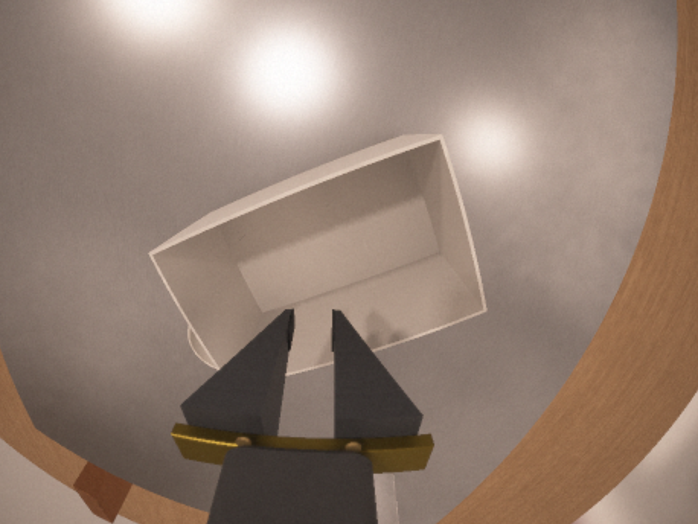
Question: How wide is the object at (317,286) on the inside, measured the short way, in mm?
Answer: 122

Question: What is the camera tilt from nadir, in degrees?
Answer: 22

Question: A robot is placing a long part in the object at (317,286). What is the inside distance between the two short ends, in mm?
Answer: 204

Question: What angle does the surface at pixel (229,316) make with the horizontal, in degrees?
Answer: 90

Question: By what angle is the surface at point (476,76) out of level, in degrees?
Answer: 0

